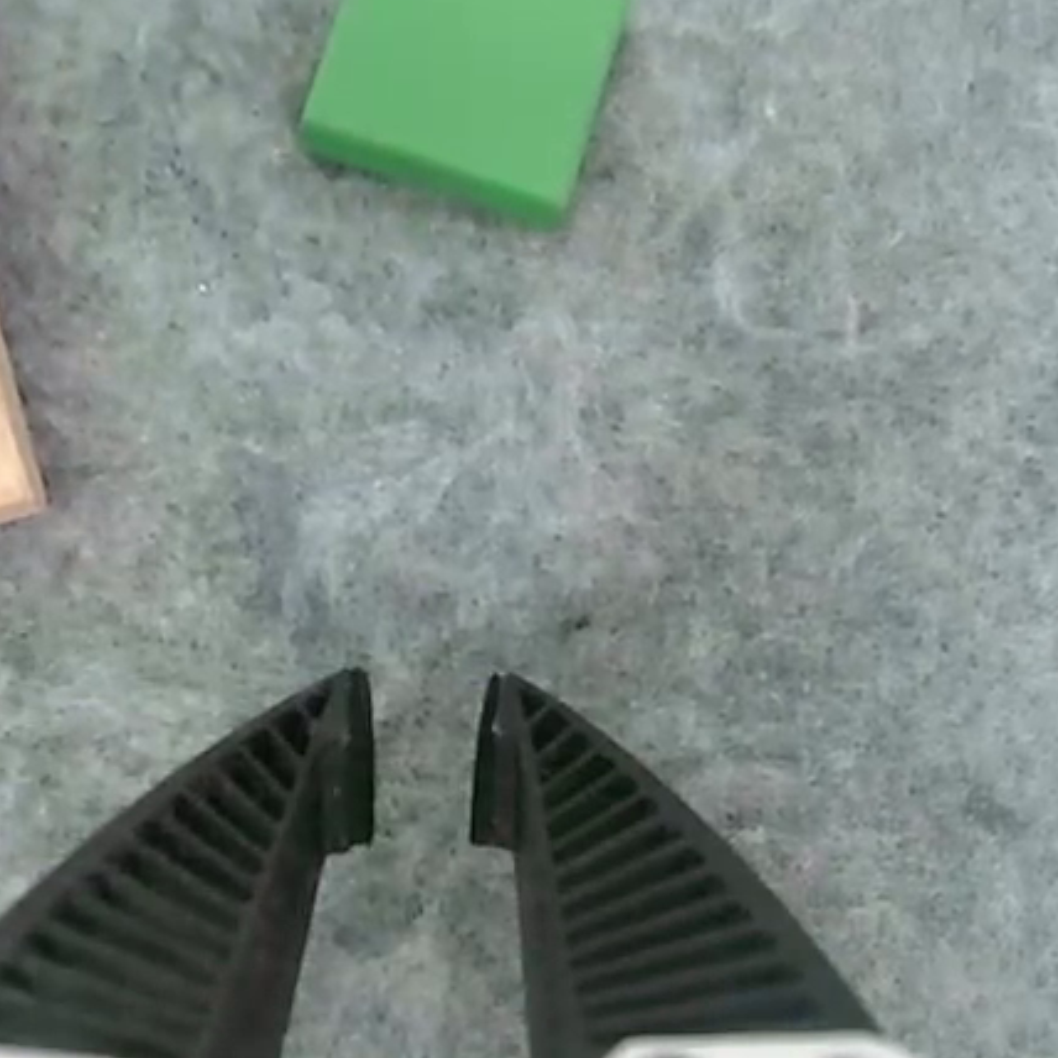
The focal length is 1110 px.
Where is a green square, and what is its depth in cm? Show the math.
Position in the image: (468, 58)
Edges: (336, 16), (598, 97)
Span in pixels = sqrt((598 - 336)**2 + (97 - 16)**2) = 274 px
Real span ~ 3.5 cm
Depth = focal length * real span / span in pixels = 1110 * 3.5 / 274 = 14.2 cm
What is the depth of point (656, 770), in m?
0.149
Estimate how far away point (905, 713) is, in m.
0.156
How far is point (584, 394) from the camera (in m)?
0.152
